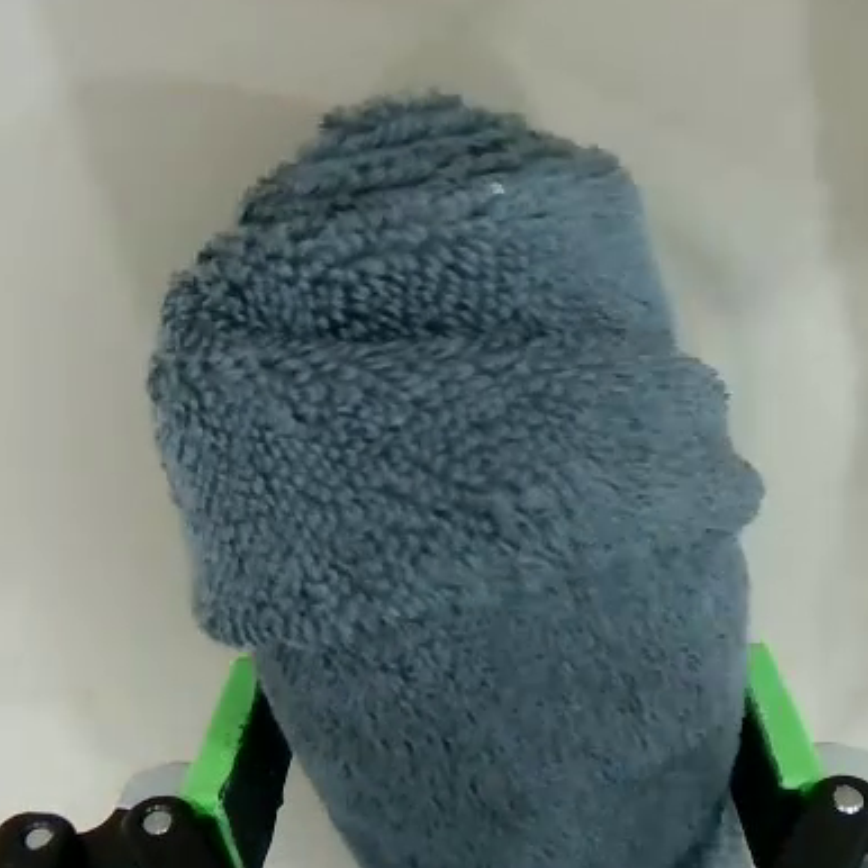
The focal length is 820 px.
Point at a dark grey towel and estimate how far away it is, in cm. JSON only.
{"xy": [466, 572], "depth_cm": 8.2}
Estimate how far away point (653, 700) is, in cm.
9.3
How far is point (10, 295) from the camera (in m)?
0.121
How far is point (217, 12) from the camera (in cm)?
11.7
